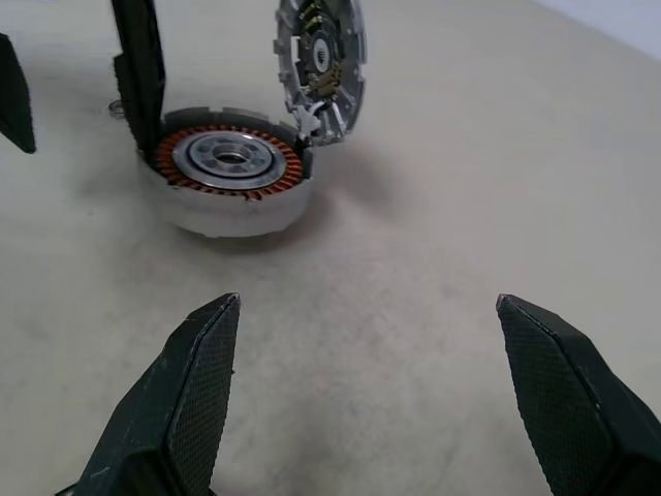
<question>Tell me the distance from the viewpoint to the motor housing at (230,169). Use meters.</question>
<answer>0.192m, roughly.</answer>
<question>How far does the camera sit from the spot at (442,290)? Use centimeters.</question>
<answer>Maybe 19.6cm.</answer>
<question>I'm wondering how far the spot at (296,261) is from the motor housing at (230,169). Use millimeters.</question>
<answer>Close to 53mm.</answer>
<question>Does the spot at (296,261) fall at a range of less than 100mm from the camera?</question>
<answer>No</answer>
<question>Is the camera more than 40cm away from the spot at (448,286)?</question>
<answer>No</answer>
